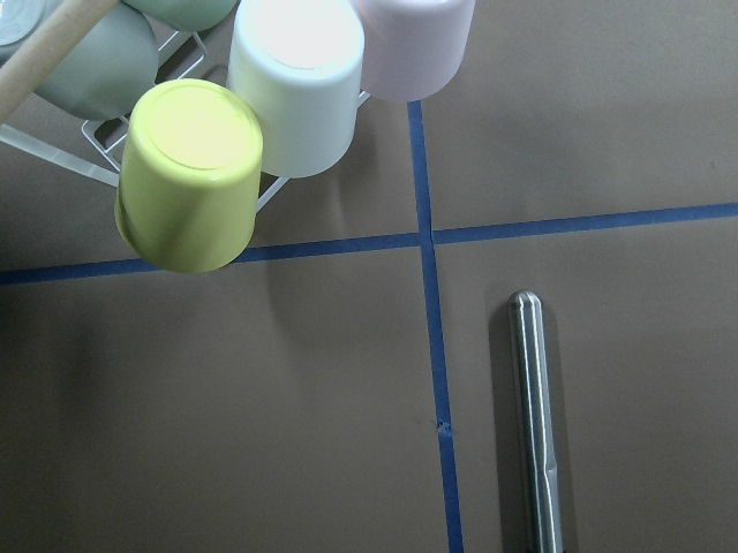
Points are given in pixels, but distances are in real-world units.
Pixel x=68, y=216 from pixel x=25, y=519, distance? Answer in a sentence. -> My estimate is 220 millimeters.
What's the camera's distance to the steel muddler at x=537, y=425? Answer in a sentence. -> It's about 357 millimeters away.
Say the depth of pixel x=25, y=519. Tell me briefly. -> Looks like 382 millimeters.
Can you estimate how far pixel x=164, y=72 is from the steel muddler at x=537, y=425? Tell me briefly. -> Best guess: 361 millimeters.
